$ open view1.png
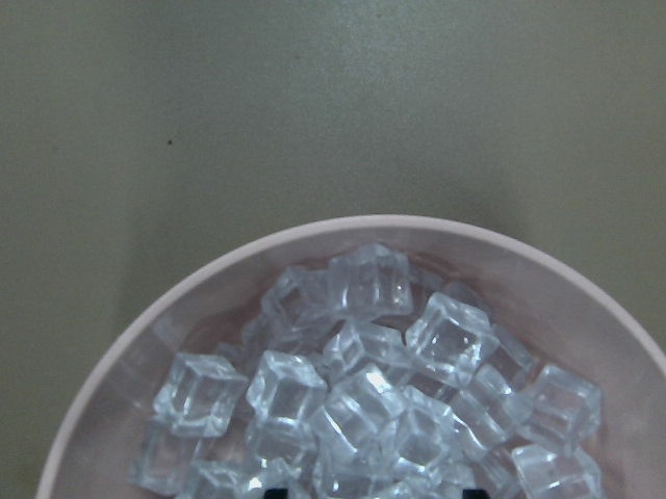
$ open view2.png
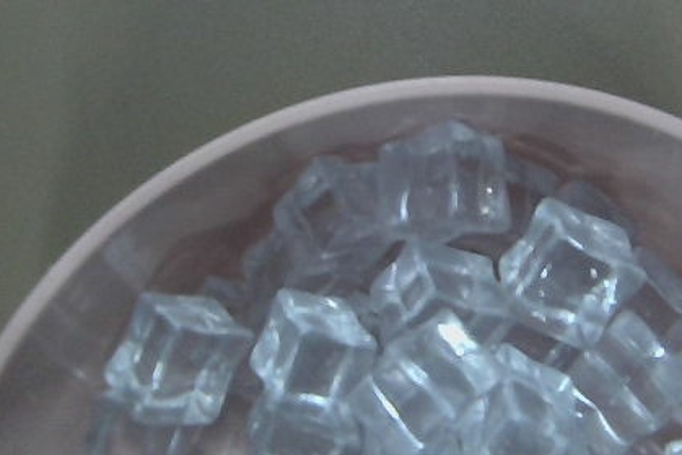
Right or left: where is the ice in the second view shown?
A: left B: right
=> A: left
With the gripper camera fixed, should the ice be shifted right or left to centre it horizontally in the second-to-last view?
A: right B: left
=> A: right
